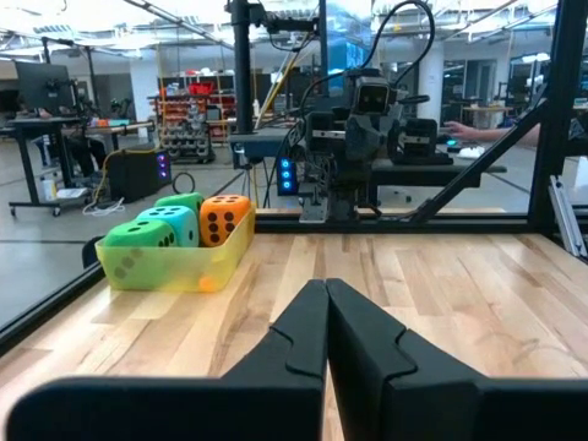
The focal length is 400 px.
(1) So how far away from us is the teal die located at (185,223) in this picture?
Solution: Looking through the camera, the teal die located at (185,223) is about 0.638 metres away.
(2) Could you check which is nearer to the camera, the box located at (159,265) or the orange die located at (222,219)?
Solution: Between the orange die located at (222,219) and the box located at (159,265), the nearer to the camera turns out to be the box.
(3) Can you tell me which is farther away, point (31,172) or point (74,65)?
Solution: Comparing point (31,172) with point (74,65), the object at greater depth is point (74,65).
(4) Work out how far point (324,169) is from the camera's viewpoint.
Solution: The range from the camera to point (324,169) is 0.737 metres.
